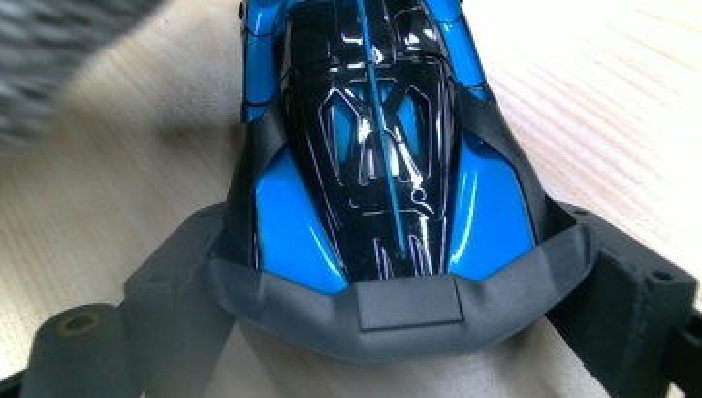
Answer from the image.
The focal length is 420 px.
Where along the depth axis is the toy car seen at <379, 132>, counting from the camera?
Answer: Roughly 8.5 centimeters.
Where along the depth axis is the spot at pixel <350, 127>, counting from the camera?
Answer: Roughly 8.6 centimeters.
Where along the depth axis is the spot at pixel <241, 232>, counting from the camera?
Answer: Roughly 6.9 centimeters.
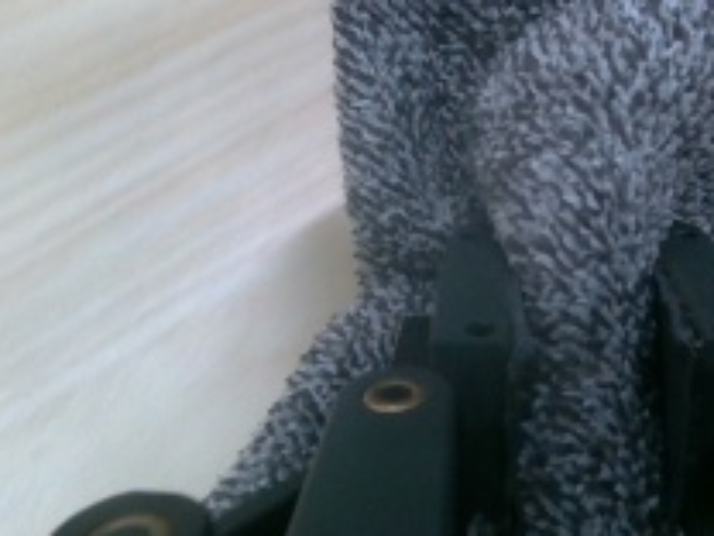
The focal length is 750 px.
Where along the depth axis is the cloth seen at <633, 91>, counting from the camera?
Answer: Roughly 8.5 centimeters.
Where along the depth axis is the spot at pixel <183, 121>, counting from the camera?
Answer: Roughly 17.8 centimeters.
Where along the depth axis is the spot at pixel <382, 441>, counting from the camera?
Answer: Roughly 6.6 centimeters.
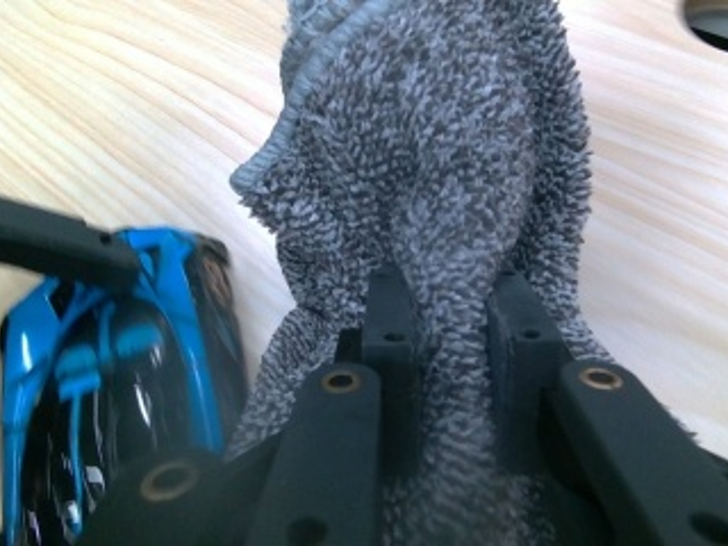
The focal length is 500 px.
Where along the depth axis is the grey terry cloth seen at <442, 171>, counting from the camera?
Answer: Roughly 7.6 centimeters.
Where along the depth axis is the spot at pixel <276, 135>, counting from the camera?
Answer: Roughly 9.1 centimeters.
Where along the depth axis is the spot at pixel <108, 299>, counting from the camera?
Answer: Roughly 15.7 centimeters.
